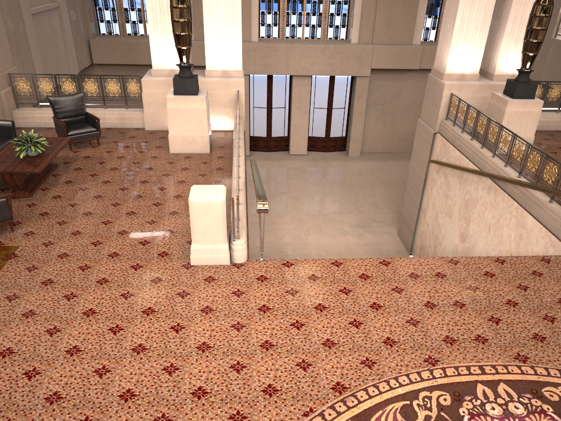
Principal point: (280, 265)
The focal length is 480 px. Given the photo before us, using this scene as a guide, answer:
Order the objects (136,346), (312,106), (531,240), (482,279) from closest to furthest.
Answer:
(136,346), (482,279), (531,240), (312,106)

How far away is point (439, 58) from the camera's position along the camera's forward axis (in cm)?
995

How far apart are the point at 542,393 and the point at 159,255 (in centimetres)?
410

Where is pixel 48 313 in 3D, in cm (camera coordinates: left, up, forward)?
(224, -46, 467)

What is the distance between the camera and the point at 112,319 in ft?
15.2

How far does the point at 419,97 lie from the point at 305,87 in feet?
13.5

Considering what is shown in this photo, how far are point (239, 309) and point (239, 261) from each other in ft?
2.85

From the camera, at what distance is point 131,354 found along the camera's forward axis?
4.22m

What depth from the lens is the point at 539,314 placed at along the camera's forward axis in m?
4.87

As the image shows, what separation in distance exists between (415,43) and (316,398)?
15023mm

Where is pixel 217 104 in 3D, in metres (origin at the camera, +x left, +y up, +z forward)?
(1.23, 3.14, 9.43)

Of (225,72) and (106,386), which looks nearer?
(106,386)

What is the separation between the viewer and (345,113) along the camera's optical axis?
16905 mm

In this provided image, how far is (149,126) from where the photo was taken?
31.3 ft

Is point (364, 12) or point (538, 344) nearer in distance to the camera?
point (538, 344)

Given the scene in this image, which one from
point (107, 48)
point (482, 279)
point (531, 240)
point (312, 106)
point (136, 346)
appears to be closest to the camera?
point (136, 346)

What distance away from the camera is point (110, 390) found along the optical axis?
3.87m

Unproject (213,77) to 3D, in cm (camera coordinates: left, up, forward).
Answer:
(129, 366, 938)

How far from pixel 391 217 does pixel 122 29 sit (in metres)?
10.4

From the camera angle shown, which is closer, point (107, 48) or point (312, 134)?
point (107, 48)

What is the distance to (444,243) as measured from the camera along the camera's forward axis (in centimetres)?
973

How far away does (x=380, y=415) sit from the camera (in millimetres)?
3747

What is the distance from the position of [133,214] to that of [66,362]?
281 centimetres
